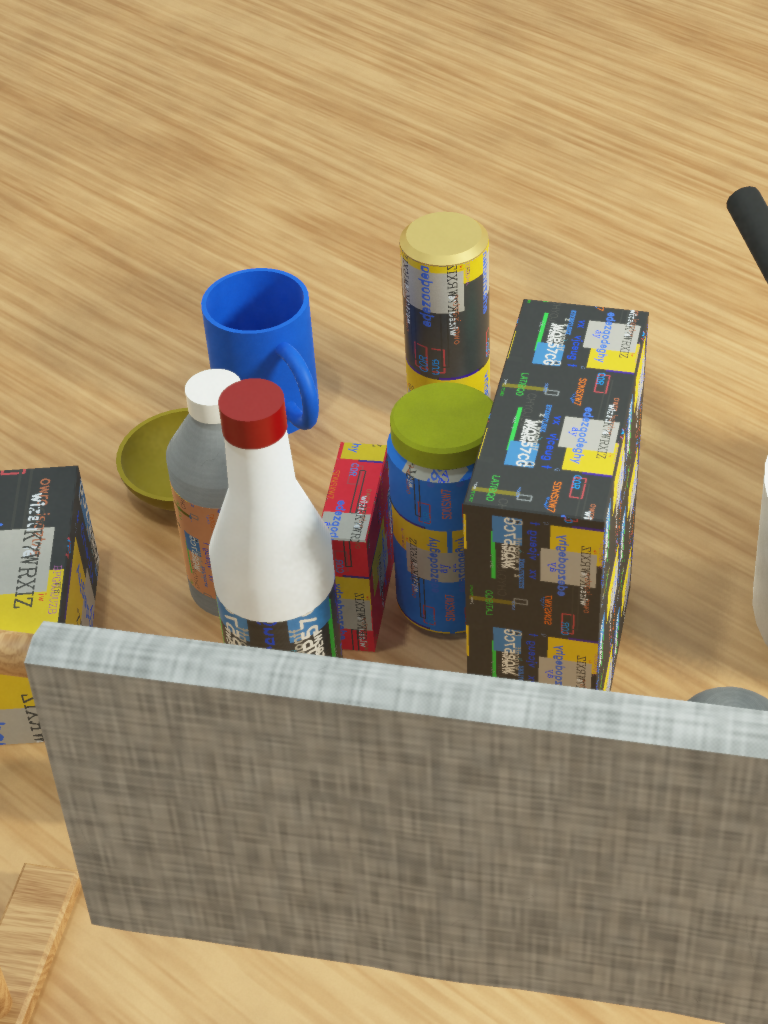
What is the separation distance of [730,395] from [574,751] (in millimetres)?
586

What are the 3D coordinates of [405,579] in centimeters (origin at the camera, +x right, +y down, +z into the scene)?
(1.2, 3.7, 98.6)

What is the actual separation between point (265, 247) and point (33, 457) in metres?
0.258

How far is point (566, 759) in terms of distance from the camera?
60.5cm

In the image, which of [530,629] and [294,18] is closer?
[530,629]

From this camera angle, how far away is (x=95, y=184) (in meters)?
1.356

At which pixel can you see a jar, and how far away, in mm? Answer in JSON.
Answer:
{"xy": [433, 498], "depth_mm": 928}

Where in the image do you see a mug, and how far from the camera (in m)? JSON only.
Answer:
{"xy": [269, 347], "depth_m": 1.086}

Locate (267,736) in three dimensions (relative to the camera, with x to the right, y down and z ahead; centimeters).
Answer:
(-4.1, 7.9, 63.0)

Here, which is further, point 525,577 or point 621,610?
point 621,610

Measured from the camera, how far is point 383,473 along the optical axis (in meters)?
0.982

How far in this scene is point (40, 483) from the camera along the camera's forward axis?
3.281ft

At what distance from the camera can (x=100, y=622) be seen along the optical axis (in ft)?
3.368

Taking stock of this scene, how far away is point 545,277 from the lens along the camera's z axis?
124.4cm

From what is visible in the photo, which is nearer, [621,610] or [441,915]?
[441,915]

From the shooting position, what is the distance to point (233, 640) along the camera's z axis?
88.6 cm

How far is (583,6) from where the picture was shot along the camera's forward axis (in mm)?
1517

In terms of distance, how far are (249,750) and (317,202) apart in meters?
0.755

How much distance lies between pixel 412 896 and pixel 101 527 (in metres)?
0.467
